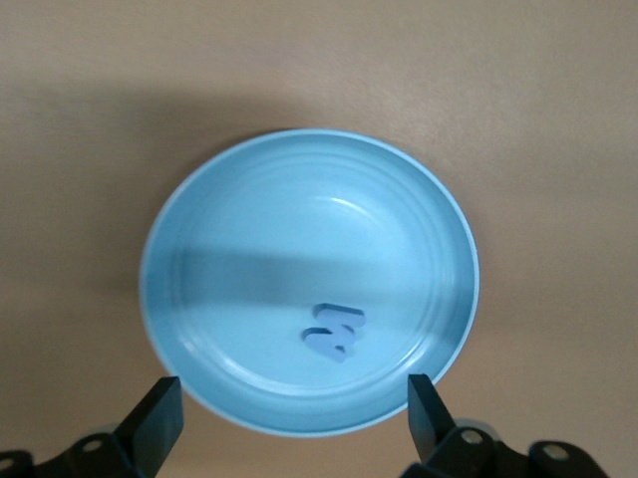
Tell which is farther away: the spot at pixel (129,31) or the spot at pixel (39,379).
=> spot at pixel (39,379)
What depth would a depth sensor at the camera report for the spot at pixel (399,57), in mm? Just the number.
=> 214
In three-dimensional space, how far apart are the blue plate located at (199,299) and the spot at pixel (427,385), in mm? Just the number.
=> 153
Please tell me whether the spot at pixel (427,385) or the spot at pixel (367,335) is farther from the camera.
=> spot at pixel (367,335)
